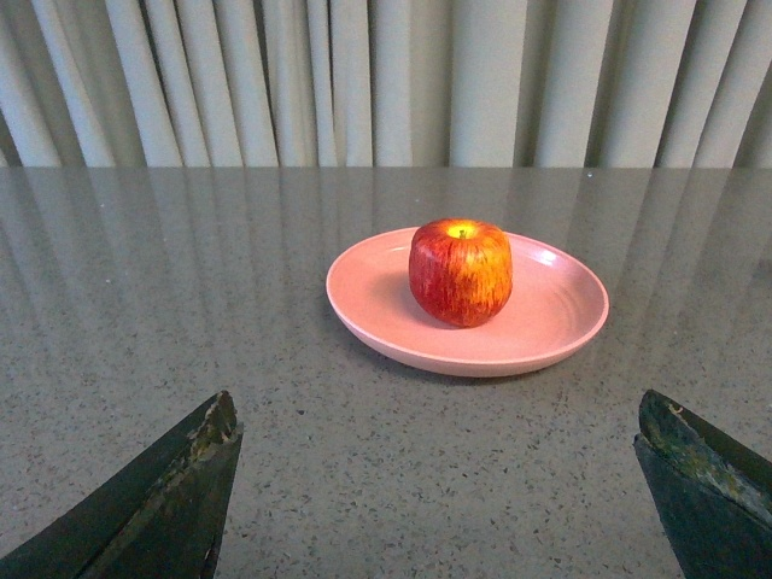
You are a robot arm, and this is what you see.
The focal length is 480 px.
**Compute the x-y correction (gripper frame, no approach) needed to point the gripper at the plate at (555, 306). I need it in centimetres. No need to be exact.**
Move the gripper 12 cm to the right and 11 cm down.

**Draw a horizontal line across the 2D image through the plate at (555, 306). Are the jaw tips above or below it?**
In the 2D image, the jaw tips are below the plate at (555, 306).

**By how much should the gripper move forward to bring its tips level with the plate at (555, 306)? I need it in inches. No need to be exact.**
9 in forward.

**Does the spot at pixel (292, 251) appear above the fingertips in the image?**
Yes.

